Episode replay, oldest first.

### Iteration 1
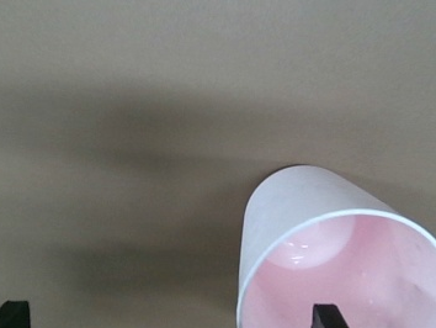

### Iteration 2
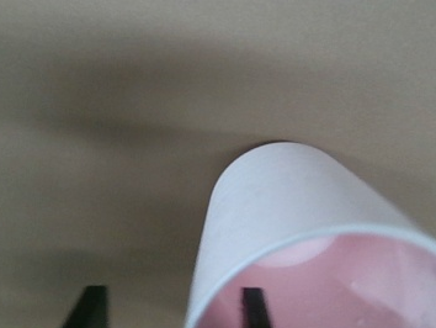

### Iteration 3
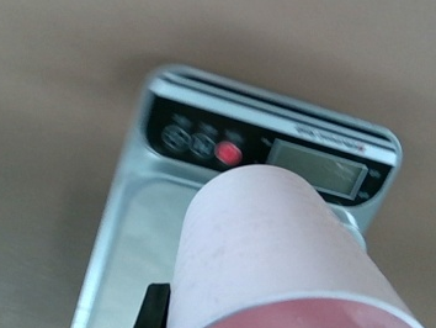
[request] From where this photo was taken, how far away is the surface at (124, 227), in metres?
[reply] 0.266 m
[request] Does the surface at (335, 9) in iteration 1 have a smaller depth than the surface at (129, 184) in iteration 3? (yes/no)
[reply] Yes
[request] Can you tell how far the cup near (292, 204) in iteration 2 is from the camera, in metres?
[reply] 0.124 m
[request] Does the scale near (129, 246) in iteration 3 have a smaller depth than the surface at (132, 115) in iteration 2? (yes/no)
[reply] No
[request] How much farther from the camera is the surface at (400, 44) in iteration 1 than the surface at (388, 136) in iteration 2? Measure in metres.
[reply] 0.032 m
